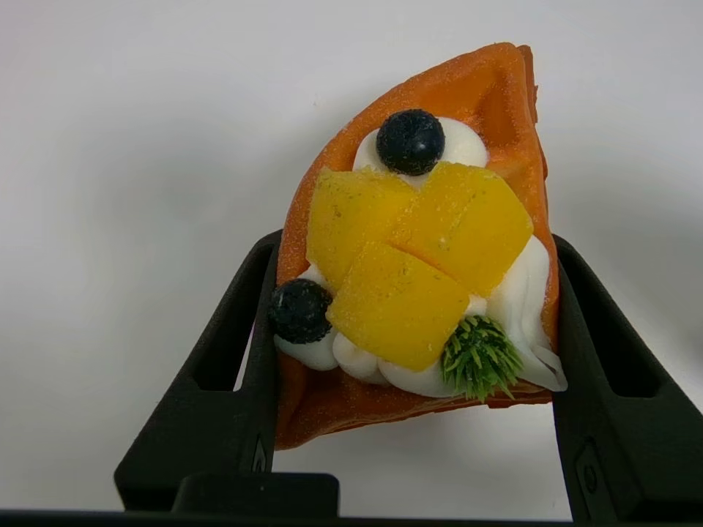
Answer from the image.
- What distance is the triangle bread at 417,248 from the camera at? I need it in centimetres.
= 9
